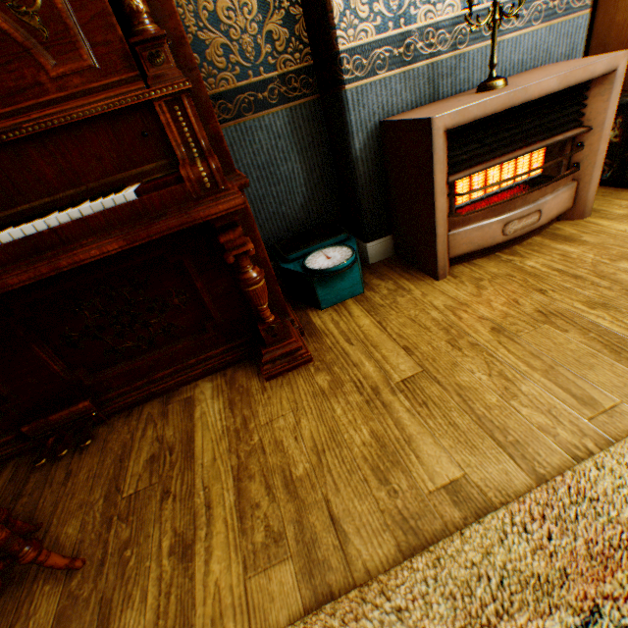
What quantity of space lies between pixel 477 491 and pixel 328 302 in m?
1.28

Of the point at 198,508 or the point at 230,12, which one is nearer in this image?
the point at 198,508

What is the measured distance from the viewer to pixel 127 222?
1.05 m

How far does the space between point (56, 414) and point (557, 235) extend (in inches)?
122

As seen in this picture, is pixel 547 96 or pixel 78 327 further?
pixel 547 96

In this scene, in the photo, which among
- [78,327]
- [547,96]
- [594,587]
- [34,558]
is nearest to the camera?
[594,587]

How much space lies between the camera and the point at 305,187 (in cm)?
229

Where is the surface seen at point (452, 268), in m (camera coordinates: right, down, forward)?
(0.90, -0.30, 2.04)

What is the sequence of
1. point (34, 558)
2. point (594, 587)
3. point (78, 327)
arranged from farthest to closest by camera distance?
1. point (78, 327)
2. point (34, 558)
3. point (594, 587)

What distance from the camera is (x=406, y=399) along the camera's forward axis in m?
1.33

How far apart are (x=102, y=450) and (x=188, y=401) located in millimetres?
443

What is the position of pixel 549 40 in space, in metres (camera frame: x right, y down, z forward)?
(1.51, -1.75, 2.02)

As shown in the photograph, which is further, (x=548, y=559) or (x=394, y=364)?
(x=394, y=364)

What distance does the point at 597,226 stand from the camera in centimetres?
202

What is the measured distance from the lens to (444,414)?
4.03 feet

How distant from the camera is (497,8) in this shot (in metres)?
1.55

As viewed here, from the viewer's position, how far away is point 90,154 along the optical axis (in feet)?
3.69

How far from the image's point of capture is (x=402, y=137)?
1.73 metres

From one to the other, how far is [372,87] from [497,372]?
1.69 metres

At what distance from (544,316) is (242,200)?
1.47 m

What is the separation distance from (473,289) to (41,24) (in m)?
2.09

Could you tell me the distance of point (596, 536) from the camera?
817 mm

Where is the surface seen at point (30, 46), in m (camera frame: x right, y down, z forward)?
(-0.88, -0.83, 0.98)
